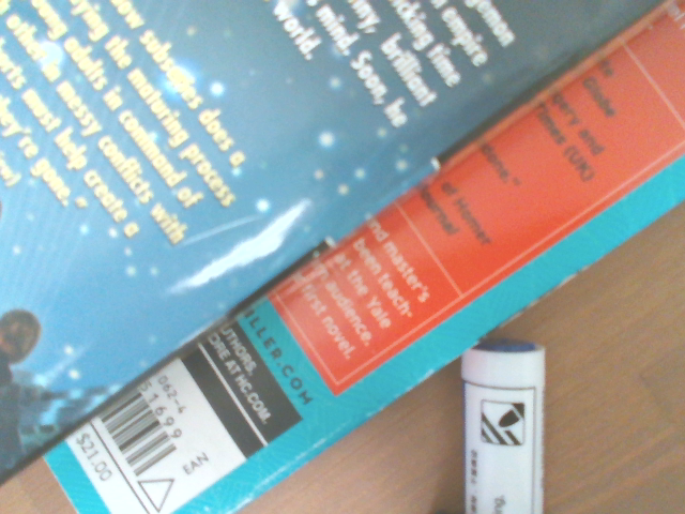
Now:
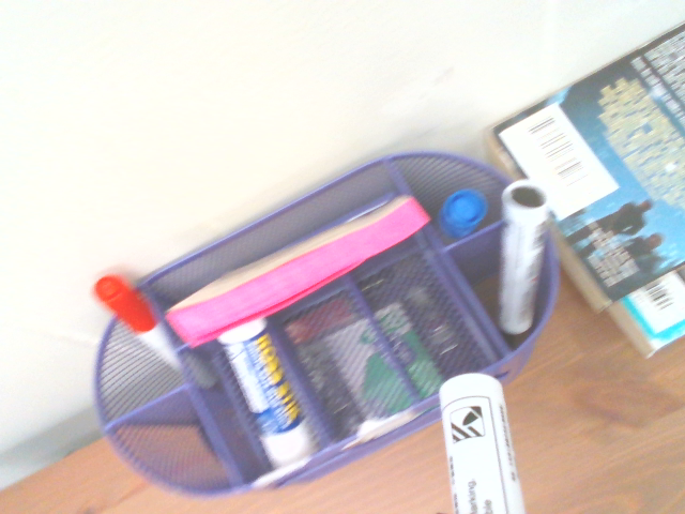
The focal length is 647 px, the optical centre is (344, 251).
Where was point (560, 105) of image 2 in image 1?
out of view
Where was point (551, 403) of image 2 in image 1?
out of view
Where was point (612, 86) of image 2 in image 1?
out of view
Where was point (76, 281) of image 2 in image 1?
out of view
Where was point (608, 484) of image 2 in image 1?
out of view
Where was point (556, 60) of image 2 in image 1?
out of view
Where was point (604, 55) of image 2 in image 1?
out of view
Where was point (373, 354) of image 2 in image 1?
out of view
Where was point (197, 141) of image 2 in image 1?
out of view
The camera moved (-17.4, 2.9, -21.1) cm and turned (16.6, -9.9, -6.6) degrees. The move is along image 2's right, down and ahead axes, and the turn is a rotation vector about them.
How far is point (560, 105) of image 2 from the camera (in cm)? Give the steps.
Same point in image 1: out of view, so can't triangulate
Estimated depth: about 32.9 cm
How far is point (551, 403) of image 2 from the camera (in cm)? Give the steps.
Same point in image 1: out of view, so can't triangulate
Estimated depth: about 34.9 cm
